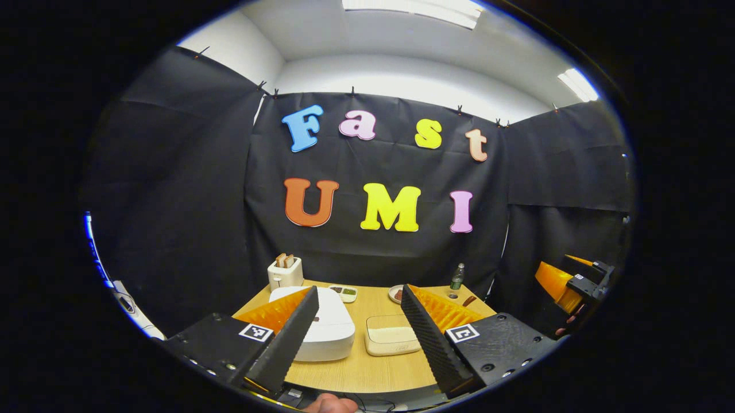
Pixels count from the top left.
Say the depth of the spot at pixel (x=407, y=163). 103.5 centimeters
Let me know the depth of the boxy cream toaster at (x=286, y=273). 67.4 centimeters
Distance of the rice cooker at (x=330, y=332) from the lens? 28.8 centimeters
Quick one: depth of the spot at pixel (x=402, y=238)? 105.1 centimeters
At what distance from the camera does the divided tray at (x=345, y=293) appear? 79.9 centimeters
Depth reading at the spot at pixel (x=367, y=201)? 104.0 centimeters
